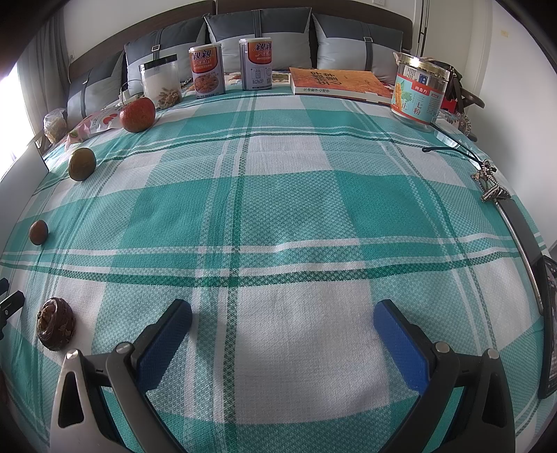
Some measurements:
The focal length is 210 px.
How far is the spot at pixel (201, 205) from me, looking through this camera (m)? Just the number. 0.151
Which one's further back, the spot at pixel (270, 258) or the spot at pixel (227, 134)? spot at pixel (227, 134)
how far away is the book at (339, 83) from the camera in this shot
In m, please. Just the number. 0.322
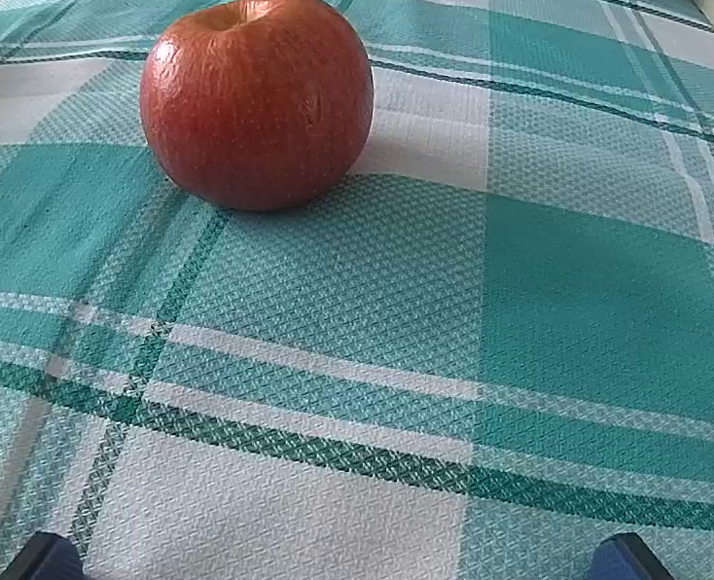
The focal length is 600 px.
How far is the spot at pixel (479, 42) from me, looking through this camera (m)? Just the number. 0.258
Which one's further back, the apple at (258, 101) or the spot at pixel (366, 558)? apple at (258, 101)
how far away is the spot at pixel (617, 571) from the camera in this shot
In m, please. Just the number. 0.089
